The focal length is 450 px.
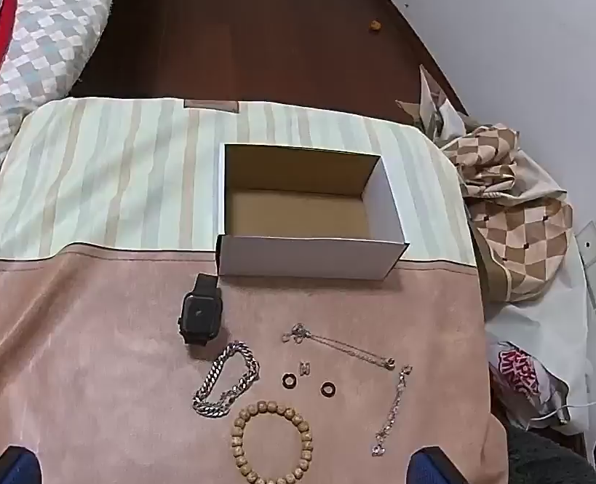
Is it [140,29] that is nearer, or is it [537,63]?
[537,63]

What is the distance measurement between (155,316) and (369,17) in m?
1.913

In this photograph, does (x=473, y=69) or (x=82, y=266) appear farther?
(x=473, y=69)

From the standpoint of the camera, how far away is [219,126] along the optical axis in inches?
22.34

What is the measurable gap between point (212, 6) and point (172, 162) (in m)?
1.496

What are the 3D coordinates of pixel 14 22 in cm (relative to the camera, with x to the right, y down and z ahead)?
(-48.3, -43.3, 62.7)

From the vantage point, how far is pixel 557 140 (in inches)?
39.01

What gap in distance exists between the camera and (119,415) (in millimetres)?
344

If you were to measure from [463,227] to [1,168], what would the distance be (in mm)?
593

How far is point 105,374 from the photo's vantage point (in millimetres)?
362

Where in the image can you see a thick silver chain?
(225,383)

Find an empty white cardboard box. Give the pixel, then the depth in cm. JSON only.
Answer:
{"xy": [309, 257], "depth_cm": 42.9}

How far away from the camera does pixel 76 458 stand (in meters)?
0.312

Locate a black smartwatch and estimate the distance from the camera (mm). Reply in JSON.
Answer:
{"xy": [200, 317], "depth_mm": 367}

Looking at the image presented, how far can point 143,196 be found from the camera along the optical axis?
47.6cm

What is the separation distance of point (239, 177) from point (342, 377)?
0.799 ft

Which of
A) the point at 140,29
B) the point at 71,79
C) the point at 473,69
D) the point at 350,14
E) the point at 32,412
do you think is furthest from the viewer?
the point at 350,14

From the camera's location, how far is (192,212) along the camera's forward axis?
0.483 metres

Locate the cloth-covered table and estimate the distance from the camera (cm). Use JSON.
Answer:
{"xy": [87, 408], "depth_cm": 34.0}

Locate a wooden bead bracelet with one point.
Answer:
[273, 446]

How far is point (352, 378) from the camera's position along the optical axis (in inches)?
16.15

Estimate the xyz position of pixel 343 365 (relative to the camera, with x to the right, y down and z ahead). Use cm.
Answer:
(4.6, 11.7, 41.6)
